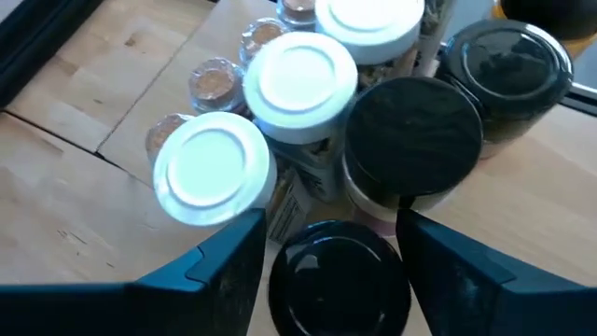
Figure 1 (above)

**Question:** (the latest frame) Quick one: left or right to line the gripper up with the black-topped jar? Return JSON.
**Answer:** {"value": "right"}

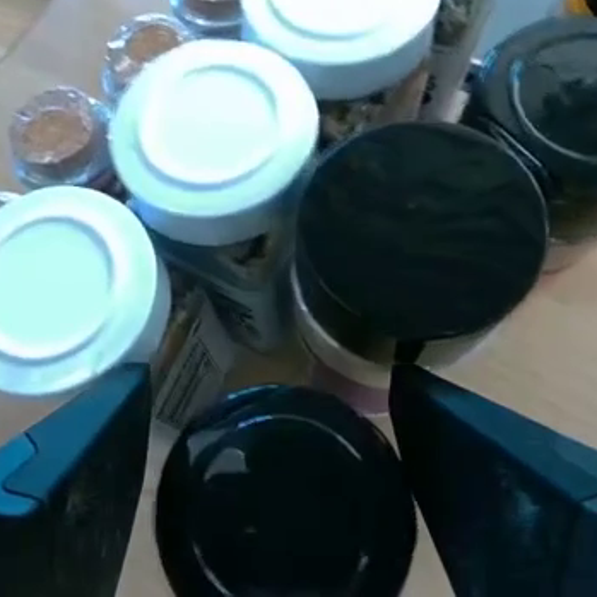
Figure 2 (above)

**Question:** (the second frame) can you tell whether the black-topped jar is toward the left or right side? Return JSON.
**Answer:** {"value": "right"}

